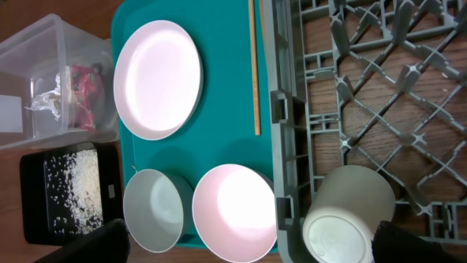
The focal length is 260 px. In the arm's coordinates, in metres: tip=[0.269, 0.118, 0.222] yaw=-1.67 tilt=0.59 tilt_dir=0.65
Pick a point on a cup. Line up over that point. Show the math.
Cup: pixel (347, 223)
Where the gripper would land: (326, 174)
Gap right in the picture ≈ 0.027 m
Gap up in the picture ≈ -0.026 m
Picture right, in the arm's axes = (cos(yaw), sin(yaw)) = (cos(-1.67), sin(-1.67)) = (-0.099, -0.995)
Picture up, in the arm's axes = (-sin(yaw), cos(yaw)) = (0.995, -0.099)
Move = gap right × picture right + gap up × picture up = 0.027 × (-0.099, -0.995) + (-0.026) × (0.995, -0.099) = (-0.029, -0.024) m
Goal = tip + move = (0.269, 0.118) + (-0.029, -0.024) = (0.240, 0.094) m
Length of the move = √((-0.029)² + (-0.024)²) = 0.038 m
Lined up before the move (within 0.02 m)? 0.038 ≥ 0.02, so no
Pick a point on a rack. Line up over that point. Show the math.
Rack: pixel (282, 118)
Where the gripper would land: (326, 174)
Gap right in the picture ≈ -0.034 m
Gap up in the picture ≈ 0.055 m
Picture right, in the arm's axes = (cos(yaw), sin(yaw)) = (cos(-1.67), sin(-1.67)) = (-0.099, -0.995)
Picture up, in the arm's axes = (-sin(yaw), cos(yaw)) = (0.995, -0.099)
Move = gap right × picture right + gap up × picture up = -0.034 × (-0.099, -0.995) + 0.055 × (0.995, -0.099) = (0.058, 0.028) m
Goal = tip + move = (0.269, 0.118) + (0.058, 0.028) = (0.327, 0.146) m
Length of the move = √(0.058² + 0.028²) = 0.064 m
Lined up before the move (within 0.02 m)? 0.064 ≥ 0.02, so no
